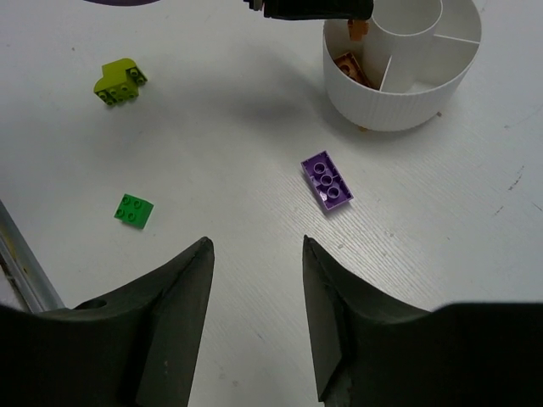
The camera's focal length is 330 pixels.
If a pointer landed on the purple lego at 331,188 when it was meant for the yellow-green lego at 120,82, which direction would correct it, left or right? left
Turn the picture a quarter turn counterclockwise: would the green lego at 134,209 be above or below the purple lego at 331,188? below
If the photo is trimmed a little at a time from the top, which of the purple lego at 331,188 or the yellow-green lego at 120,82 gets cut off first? the yellow-green lego
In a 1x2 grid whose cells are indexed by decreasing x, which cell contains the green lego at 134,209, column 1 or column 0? column 1
